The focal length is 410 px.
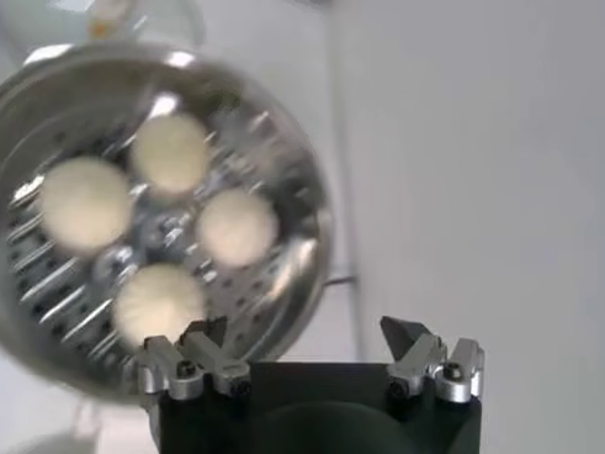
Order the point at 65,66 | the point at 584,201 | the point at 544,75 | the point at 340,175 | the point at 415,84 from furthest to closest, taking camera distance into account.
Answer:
the point at 340,175, the point at 415,84, the point at 544,75, the point at 584,201, the point at 65,66

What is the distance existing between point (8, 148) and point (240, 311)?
0.23 metres

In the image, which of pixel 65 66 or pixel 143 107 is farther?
pixel 143 107

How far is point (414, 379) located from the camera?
5.97 inches

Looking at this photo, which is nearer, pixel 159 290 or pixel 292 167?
pixel 159 290

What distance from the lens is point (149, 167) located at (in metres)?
0.37

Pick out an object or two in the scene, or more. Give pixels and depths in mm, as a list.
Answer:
- baozi (235, 228): 381 mm

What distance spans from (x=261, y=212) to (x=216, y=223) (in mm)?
44

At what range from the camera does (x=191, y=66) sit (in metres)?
0.39

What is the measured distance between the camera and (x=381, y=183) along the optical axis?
0.62m

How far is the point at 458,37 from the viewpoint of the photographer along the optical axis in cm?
50.4

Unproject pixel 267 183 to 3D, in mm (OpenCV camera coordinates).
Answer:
(-36, -45, 421)

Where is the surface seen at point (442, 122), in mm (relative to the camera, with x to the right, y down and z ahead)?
(177, -132, 525)

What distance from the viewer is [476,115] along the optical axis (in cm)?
47.7

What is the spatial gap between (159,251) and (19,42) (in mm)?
376

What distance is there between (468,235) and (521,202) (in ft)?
0.23

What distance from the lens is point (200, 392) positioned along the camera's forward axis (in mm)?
144

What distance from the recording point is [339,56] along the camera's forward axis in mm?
730
